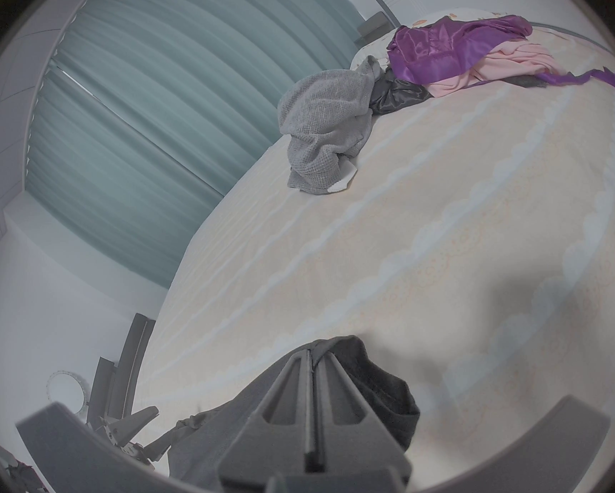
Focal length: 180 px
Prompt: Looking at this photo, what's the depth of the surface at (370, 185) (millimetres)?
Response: ~184 mm

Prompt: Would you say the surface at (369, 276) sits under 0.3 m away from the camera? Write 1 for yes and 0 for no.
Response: 1

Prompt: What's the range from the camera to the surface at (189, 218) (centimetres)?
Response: ~150.6 cm

